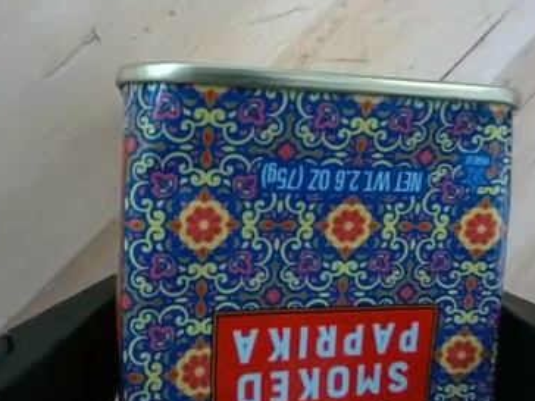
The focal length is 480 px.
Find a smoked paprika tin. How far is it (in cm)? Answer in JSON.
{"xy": [316, 182], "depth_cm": 6.8}
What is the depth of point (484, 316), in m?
0.08
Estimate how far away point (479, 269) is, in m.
0.07
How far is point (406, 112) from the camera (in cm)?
6.9
